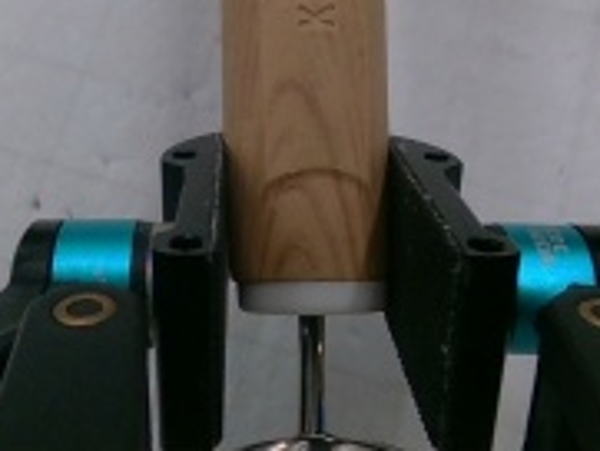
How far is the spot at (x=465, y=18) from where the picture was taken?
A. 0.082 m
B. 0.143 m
B
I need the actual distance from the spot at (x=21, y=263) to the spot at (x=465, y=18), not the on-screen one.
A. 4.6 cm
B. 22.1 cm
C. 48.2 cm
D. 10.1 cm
D
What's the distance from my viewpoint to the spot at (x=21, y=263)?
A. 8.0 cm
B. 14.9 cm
A
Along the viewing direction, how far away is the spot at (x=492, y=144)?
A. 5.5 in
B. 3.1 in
A
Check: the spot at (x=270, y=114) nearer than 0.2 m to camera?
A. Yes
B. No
A
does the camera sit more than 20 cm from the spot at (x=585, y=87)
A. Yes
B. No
B
